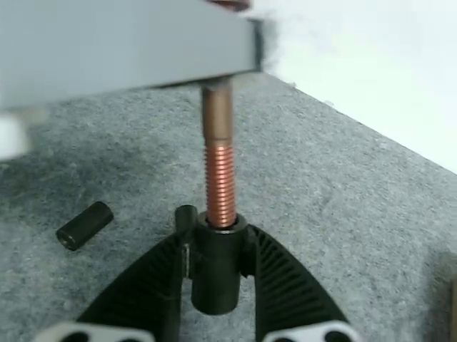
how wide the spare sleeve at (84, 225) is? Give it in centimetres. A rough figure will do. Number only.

2

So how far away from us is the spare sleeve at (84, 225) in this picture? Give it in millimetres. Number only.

217

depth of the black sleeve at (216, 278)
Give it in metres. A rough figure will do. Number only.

0.12

